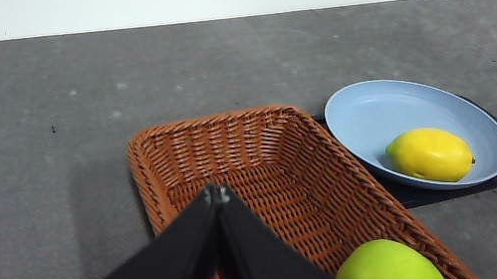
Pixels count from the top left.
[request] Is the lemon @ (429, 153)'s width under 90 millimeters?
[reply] yes
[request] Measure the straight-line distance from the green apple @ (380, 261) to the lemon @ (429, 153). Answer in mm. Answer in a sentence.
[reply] It comes to 186 millimeters.
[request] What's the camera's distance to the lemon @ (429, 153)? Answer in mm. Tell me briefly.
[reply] Looks like 450 millimeters.
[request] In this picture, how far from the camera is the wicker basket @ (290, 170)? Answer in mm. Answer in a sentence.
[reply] It's about 479 millimeters away.
